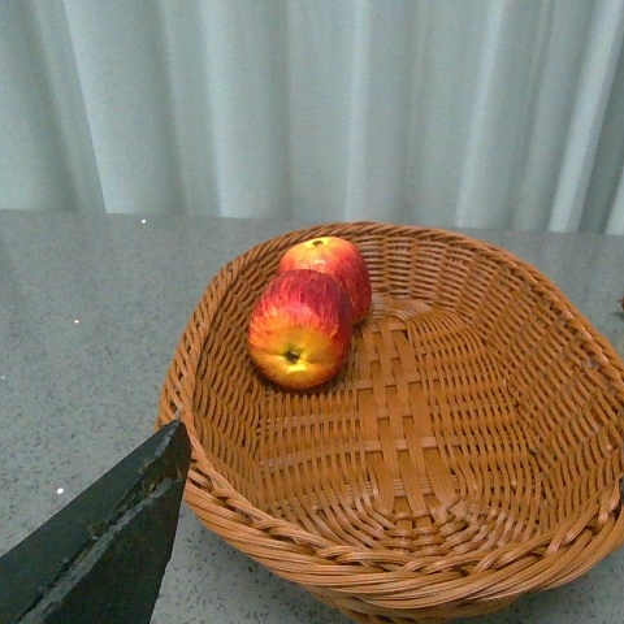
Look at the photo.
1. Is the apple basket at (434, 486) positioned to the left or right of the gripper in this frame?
Right.
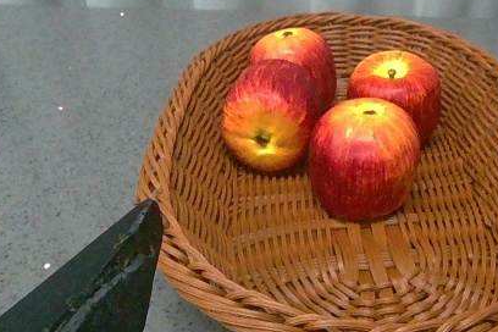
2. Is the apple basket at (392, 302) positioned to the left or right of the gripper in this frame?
Right.
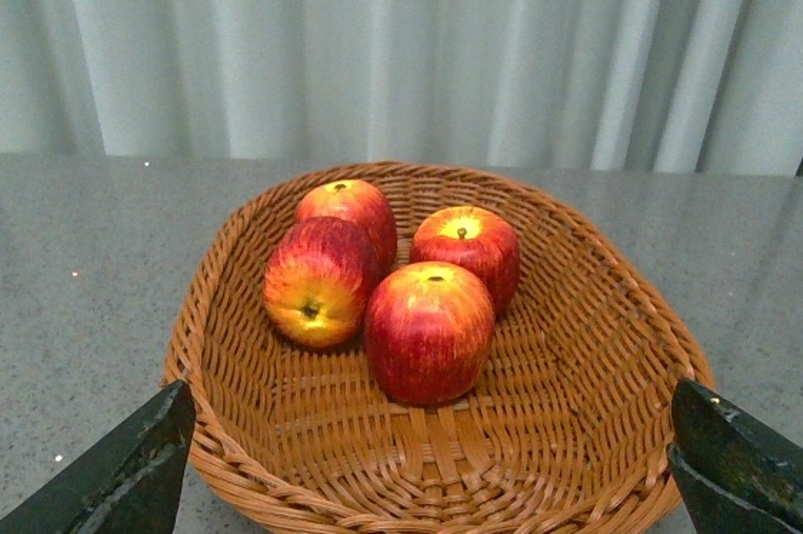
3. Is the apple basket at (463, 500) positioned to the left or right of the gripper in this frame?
Right.
